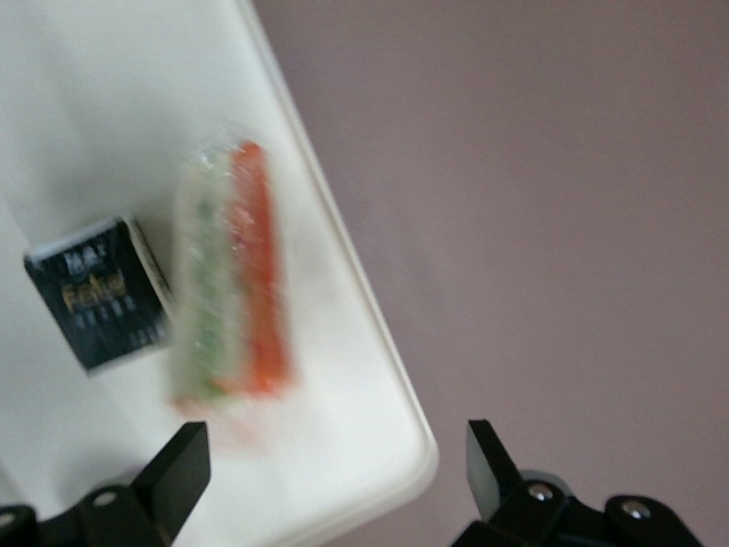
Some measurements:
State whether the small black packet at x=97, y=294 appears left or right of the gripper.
left
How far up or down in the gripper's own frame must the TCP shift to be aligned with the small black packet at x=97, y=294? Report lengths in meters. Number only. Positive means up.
0.033
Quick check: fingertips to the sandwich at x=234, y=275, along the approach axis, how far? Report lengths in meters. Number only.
0.078
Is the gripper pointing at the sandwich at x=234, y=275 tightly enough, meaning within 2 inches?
No.
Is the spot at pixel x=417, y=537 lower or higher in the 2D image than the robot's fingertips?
Lower.
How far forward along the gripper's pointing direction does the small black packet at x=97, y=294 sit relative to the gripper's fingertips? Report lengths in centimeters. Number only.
7.9
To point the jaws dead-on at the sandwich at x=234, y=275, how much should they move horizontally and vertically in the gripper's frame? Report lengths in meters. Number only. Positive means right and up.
(-0.061, 0.043)
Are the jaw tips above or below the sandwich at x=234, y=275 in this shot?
Below.
